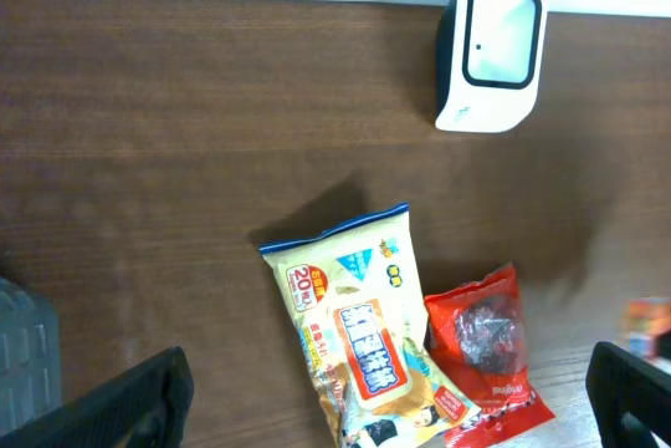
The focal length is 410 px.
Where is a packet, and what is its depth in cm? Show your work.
Location: (393, 402)
Edge pixels: (305, 358), (426, 315)
Size in pixels = √((426 - 305)² + (358 - 315)²) = 128 px
Physical size ≈ 11.2 cm
Depth = focal length · physical size / size in pixels = 410 · 11.2 / 128 = 35.9 cm
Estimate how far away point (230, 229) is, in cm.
37.0
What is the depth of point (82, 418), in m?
0.064
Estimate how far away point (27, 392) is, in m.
0.271
